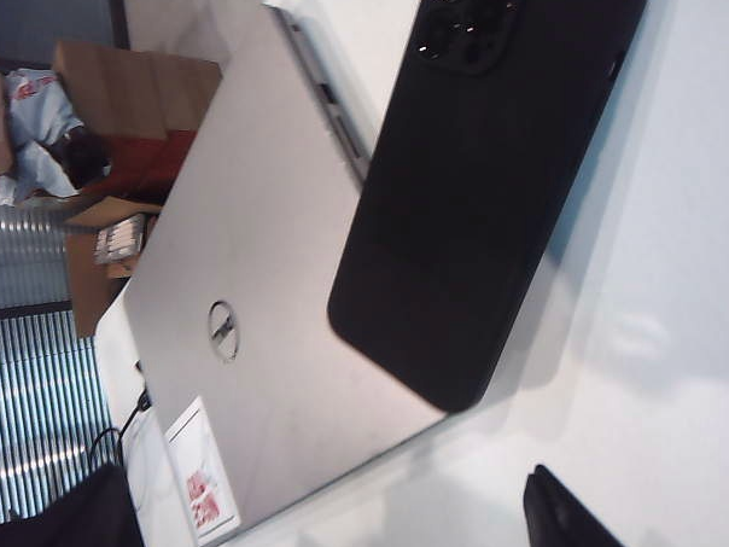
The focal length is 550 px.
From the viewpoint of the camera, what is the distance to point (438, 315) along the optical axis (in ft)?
0.688

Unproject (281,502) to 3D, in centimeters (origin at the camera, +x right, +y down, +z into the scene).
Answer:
(-4.9, 13.5, 32.7)

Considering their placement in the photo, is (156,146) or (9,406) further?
(9,406)

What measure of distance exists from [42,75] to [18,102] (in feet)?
0.328

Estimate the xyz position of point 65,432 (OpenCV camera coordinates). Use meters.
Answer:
(-1.100, 0.587, 2.064)

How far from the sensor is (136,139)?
152.9 cm

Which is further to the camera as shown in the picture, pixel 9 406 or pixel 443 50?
pixel 9 406

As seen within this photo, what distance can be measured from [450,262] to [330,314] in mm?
69

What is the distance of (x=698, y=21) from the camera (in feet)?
0.512

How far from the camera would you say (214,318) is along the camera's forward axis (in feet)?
1.214

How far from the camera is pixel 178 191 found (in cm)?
39.3

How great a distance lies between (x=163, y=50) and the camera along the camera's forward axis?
213.8 centimetres

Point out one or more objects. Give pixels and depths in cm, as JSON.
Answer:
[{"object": "phone", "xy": [480, 188], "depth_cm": 19.7}]

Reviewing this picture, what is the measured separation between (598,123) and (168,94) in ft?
5.494

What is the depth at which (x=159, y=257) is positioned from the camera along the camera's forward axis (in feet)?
1.416

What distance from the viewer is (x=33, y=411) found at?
79.47 inches

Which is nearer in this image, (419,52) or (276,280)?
(419,52)

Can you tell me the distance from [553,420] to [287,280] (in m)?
0.155
